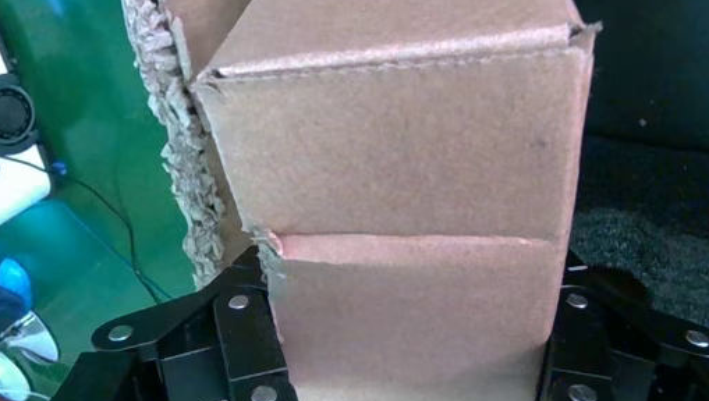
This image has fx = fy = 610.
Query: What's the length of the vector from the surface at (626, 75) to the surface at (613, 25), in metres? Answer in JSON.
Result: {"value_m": 0.032}
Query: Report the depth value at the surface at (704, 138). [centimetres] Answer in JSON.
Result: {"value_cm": 35.9}
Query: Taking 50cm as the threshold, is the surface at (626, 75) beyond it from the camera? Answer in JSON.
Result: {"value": false}
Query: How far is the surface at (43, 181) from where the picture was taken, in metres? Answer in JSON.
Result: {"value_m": 1.712}
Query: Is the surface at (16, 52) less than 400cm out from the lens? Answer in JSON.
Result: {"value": true}
